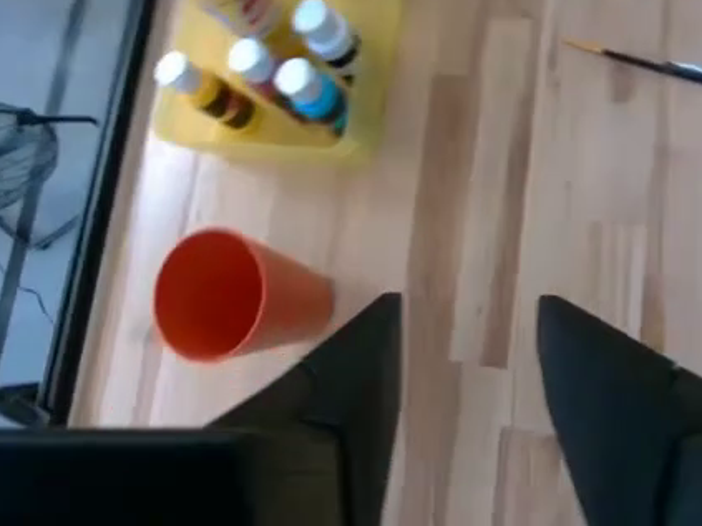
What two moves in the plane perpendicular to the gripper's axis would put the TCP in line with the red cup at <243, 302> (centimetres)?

14.5 centimetres to the left, 13.5 centimetres down.

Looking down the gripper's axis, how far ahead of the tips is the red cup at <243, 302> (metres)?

0.270 metres.

